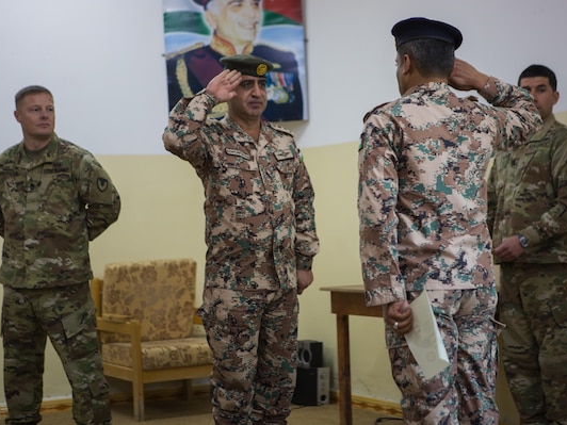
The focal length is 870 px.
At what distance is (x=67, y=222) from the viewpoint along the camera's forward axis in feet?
15.1

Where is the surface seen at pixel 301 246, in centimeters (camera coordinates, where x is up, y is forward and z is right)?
(-16, 408, 8)

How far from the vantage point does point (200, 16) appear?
6.47m

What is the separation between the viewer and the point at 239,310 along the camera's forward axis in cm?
381

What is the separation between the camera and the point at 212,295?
3.90 metres

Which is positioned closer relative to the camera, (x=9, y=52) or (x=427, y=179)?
(x=427, y=179)

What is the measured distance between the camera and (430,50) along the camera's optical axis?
2.85 m

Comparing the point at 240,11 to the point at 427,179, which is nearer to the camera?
the point at 427,179

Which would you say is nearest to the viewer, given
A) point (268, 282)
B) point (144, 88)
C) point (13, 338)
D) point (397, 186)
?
point (397, 186)

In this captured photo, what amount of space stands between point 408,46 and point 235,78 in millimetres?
1140

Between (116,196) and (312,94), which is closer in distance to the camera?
(116,196)

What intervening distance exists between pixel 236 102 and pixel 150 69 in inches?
105

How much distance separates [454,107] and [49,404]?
4294 millimetres

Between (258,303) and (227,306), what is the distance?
14cm

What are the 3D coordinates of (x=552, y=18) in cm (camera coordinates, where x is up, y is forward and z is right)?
(108, 487, 150)

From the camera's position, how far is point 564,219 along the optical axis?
14.5 feet

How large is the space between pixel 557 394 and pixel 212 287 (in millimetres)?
1910

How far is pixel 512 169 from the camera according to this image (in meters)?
4.74

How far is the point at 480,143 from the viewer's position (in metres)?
2.86

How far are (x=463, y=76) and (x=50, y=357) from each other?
415 cm

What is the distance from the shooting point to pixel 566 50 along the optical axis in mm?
4799

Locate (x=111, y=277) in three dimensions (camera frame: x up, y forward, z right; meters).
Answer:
(-0.46, 6.17, -1.21)

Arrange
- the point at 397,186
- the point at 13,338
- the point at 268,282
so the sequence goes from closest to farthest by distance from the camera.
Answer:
the point at 397,186
the point at 268,282
the point at 13,338
